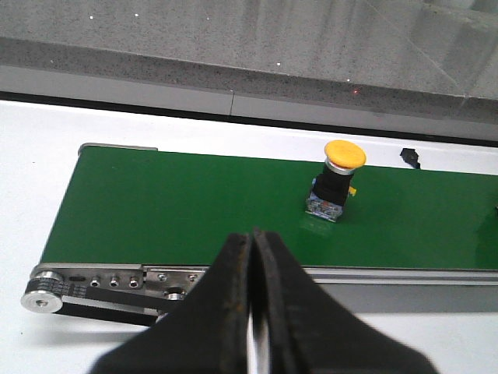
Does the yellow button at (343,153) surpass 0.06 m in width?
No.
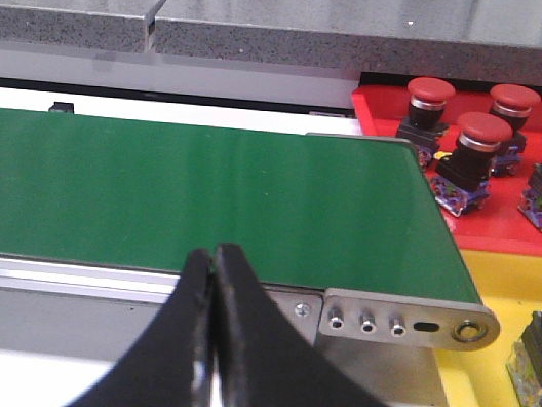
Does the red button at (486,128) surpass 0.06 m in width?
No.
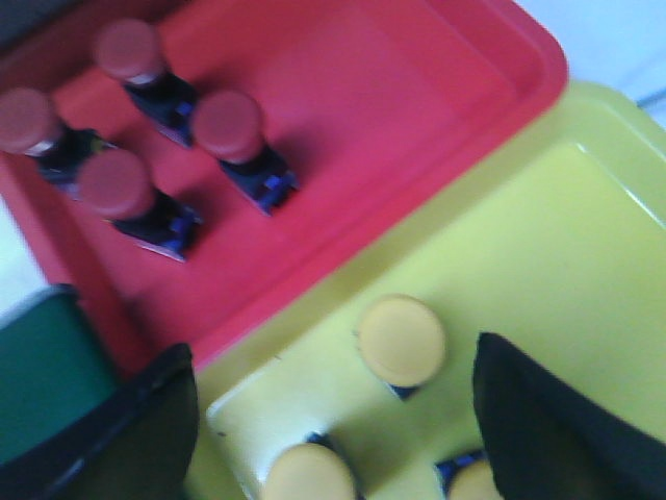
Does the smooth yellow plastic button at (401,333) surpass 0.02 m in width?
Yes.
